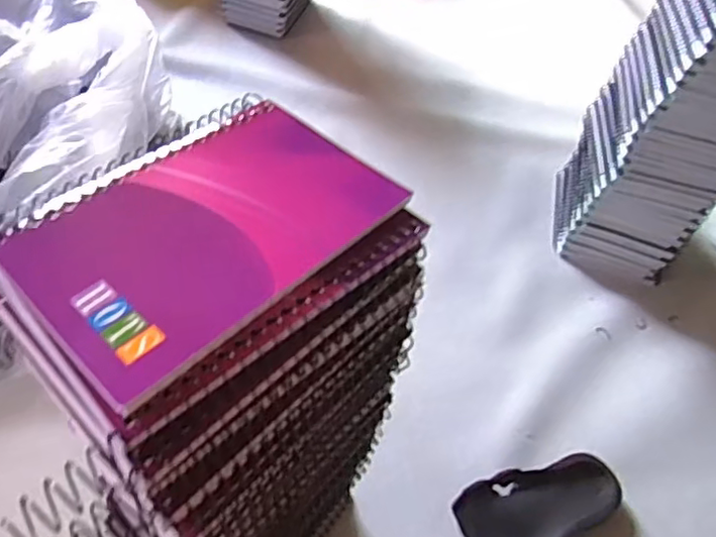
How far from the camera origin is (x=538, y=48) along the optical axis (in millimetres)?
767

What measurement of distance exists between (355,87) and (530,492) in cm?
48.0

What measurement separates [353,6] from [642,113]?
1.608 feet

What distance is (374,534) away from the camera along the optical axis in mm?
440

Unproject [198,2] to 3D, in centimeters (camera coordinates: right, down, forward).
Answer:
(-21.8, -36.6, 80.4)

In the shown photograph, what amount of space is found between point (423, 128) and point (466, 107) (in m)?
0.09

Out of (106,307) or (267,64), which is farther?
(267,64)

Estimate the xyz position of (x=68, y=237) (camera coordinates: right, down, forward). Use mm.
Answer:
(-96, -10, 195)

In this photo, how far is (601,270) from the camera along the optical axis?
0.64m

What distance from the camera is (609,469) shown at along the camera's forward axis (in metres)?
0.49

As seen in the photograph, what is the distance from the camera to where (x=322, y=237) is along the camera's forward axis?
0.22 meters

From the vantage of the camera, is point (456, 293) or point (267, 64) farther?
point (267, 64)

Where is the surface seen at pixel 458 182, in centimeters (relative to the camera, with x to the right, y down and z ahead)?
(10.4, -9.3, 66.7)

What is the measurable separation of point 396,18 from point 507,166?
310 millimetres

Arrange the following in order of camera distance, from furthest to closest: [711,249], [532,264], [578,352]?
1. [711,249]
2. [532,264]
3. [578,352]

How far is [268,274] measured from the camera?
0.20 meters

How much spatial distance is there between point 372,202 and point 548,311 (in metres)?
0.41

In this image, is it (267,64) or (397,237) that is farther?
(267,64)

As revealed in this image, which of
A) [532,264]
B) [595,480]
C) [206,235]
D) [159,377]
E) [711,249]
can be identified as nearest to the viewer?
[159,377]

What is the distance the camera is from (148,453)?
0.17 metres

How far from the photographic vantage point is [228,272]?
0.20 m

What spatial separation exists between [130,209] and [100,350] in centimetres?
5.7

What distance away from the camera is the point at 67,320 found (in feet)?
0.58
